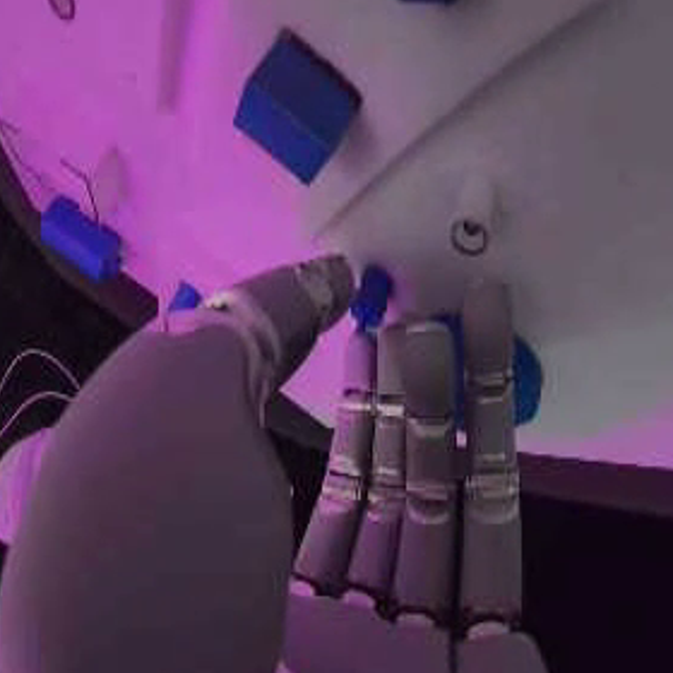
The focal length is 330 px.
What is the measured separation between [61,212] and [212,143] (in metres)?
0.17

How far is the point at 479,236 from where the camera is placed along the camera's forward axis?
0.07 meters

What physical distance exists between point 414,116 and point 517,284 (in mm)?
54

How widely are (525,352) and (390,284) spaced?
5.4 centimetres

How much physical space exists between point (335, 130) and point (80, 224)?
216mm

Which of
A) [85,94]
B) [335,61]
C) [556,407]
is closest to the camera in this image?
[335,61]

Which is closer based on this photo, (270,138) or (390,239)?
(270,138)

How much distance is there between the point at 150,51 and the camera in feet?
0.24

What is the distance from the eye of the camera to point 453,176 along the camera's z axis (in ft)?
0.26

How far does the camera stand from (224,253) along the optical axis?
160mm

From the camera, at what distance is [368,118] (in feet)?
0.23

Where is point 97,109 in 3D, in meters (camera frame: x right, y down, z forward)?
(-0.091, -0.079, 0.100)

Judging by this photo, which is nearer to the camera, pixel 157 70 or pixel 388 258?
pixel 157 70

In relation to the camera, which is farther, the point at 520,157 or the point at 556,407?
the point at 556,407

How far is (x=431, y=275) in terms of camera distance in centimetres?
11.1

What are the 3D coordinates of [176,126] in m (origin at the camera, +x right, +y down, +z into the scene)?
(-0.053, -0.062, 0.100)

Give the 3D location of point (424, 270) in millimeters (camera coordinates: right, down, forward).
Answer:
(30, -18, 111)

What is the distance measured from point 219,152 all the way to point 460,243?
0.08m

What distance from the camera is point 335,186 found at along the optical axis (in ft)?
0.31

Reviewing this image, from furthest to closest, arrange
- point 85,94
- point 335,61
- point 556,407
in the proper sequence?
point 556,407 → point 85,94 → point 335,61

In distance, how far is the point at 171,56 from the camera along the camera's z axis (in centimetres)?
7.5

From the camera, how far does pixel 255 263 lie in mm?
154

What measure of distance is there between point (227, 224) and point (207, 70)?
65 mm
